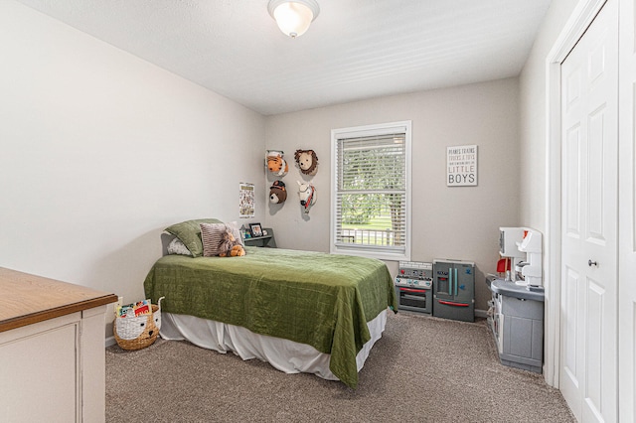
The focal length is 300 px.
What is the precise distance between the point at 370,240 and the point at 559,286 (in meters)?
2.32

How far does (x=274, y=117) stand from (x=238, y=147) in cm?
91

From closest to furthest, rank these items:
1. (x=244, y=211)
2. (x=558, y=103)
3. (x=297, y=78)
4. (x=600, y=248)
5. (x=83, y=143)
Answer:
1. (x=600, y=248)
2. (x=558, y=103)
3. (x=83, y=143)
4. (x=297, y=78)
5. (x=244, y=211)

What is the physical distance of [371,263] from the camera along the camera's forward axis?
274 cm

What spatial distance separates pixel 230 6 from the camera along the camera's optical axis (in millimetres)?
2166

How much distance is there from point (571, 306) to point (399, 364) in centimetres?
124

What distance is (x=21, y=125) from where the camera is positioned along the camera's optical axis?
7.09 feet

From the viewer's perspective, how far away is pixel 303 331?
7.23 ft

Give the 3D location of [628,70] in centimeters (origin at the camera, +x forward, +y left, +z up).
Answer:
(127, -131, 60)

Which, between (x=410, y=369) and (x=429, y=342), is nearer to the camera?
(x=410, y=369)

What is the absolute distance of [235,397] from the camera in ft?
6.48

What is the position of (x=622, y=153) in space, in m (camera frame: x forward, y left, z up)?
(1.32, -1.34, 0.26)

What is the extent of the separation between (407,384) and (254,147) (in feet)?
11.9

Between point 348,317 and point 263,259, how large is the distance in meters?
1.10

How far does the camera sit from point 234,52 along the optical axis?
2.83 metres

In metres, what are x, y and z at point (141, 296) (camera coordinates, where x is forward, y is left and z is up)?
(3.00, 1.76, -0.85)

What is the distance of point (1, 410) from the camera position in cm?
85

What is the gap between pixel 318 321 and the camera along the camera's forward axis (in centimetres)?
215

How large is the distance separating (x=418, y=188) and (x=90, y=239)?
11.5 ft

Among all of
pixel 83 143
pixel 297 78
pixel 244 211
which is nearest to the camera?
pixel 83 143

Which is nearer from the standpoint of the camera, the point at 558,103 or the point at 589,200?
the point at 589,200

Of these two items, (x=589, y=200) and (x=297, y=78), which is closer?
(x=589, y=200)

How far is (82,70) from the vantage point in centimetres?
251
